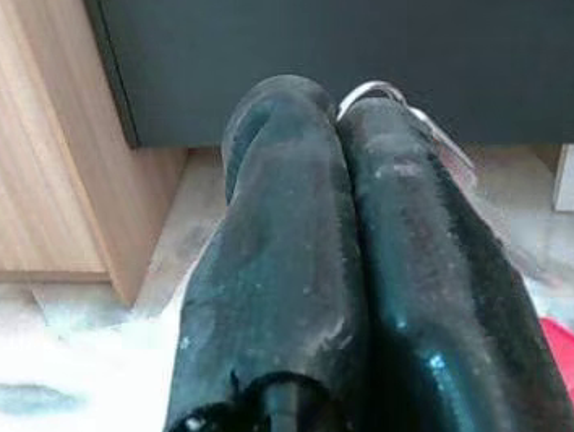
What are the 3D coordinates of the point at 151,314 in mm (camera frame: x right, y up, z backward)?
(-238, -165, -1143)

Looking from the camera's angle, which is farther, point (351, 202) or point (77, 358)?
point (77, 358)

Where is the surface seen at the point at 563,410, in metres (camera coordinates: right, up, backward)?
(0.029, -0.020, -0.070)

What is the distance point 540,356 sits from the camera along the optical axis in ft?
0.231

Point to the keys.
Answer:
(436,133)

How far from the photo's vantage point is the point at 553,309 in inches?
41.76

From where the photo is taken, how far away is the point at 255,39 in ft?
3.154

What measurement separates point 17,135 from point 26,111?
0.052 m

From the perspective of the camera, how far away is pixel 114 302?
1174mm

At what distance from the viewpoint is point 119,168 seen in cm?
109.1

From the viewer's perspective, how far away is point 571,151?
44.44 inches

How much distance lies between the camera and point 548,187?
4.182ft

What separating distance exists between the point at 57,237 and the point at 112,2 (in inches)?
15.14

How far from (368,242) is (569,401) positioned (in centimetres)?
2.9

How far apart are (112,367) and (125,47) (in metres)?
0.509

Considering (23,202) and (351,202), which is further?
(23,202)

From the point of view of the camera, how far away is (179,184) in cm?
138.5
